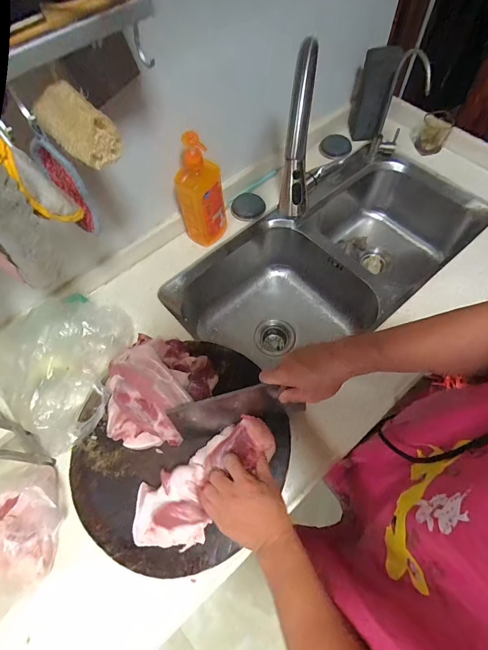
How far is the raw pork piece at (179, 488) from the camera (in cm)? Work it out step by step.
Endpoints: (133, 540), (275, 444)
True span ~ 25.7 cm
Span in pixels = sqrt((275 - 133)**2 + (540 - 444)**2) = 171 px
Focal length ~ 340 px
Depth = focal length * true span / span in pixels = 340 * 25.7 / 171 = 51.1 cm
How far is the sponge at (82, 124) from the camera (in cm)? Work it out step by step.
Endpoints: (41, 94), (116, 161)
True span ~ 11.3 cm
Span in pixels = sqrt((116 - 41)**2 + (161 - 94)**2) = 101 px
Depth = focal length * true span / span in pixels = 340 * 11.3 / 101 = 38.0 cm
